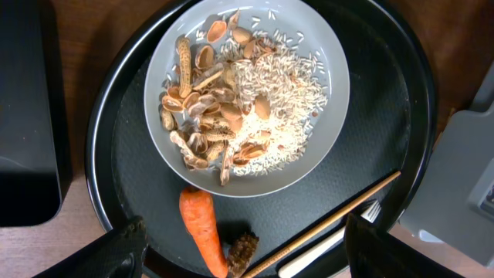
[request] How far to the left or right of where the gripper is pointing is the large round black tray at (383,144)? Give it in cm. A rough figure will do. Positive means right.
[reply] 16
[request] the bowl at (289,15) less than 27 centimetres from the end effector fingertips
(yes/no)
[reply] yes
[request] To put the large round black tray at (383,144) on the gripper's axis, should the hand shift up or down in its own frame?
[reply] down
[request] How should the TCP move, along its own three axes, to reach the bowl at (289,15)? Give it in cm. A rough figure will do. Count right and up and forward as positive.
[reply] 4, 7, 16
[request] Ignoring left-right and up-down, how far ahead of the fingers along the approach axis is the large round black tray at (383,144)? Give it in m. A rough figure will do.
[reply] 0.19
